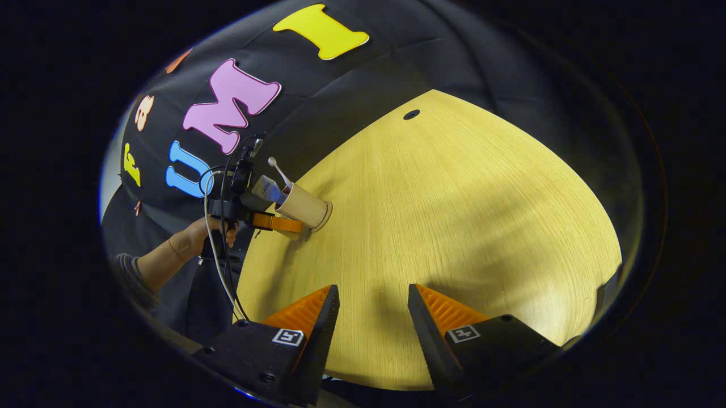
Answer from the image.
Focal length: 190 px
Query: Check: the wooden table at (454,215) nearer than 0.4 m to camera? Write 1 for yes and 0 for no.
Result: 1
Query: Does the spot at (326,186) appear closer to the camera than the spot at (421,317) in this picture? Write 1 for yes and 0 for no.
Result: 0
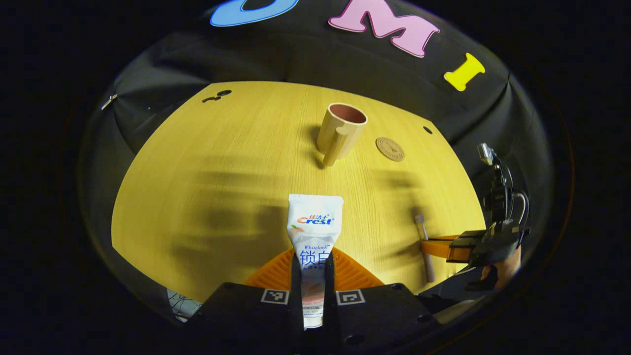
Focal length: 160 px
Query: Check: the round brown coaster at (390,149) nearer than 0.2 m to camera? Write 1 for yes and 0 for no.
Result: 0
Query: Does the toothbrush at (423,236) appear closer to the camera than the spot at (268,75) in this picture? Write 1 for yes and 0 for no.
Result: 1
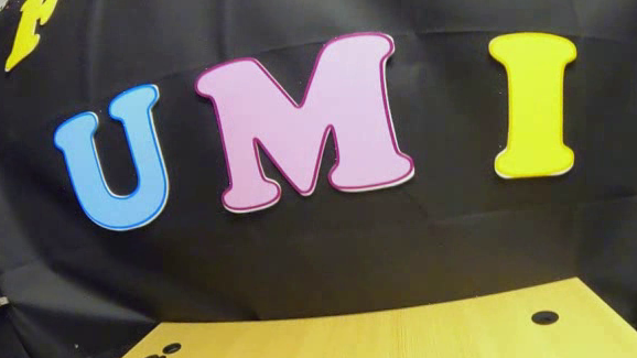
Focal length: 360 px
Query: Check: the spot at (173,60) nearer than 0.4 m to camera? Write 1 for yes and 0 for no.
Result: 0
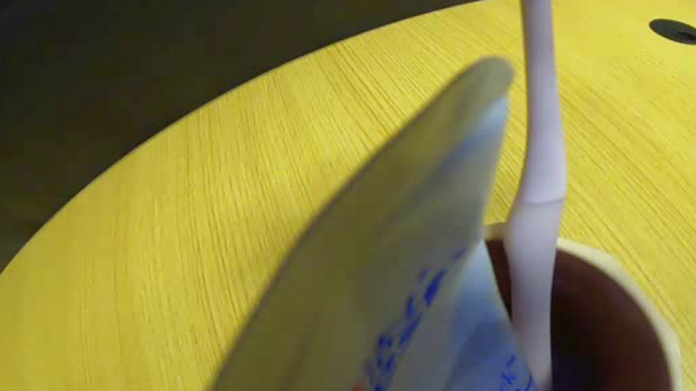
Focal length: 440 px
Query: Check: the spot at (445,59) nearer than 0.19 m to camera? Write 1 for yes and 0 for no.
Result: 0
